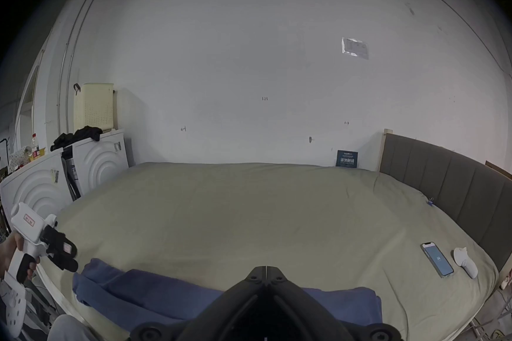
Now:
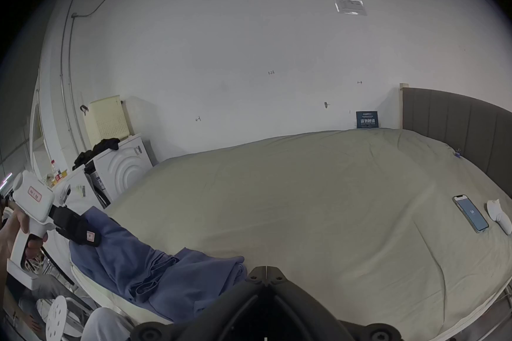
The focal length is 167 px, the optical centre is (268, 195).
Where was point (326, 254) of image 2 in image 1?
hidden
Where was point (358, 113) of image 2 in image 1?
[339, 152]
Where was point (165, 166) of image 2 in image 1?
[142, 170]
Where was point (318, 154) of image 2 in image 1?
[296, 188]
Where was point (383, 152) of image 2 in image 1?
[359, 194]
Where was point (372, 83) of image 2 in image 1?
[358, 125]
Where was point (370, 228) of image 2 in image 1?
[341, 270]
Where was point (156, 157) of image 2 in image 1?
[134, 158]
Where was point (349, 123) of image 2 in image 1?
[329, 160]
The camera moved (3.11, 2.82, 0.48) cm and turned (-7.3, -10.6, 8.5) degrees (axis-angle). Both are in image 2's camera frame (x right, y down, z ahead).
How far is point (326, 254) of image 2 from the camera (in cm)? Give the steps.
Match in image 1: hidden, so can't triangulate
Estimated depth ≈ 28.8 cm
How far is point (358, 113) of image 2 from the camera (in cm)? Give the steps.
Match in image 1: (339, 152)
Lens distortion: too large to triangulate
Estimated depth ≈ 100.2 cm
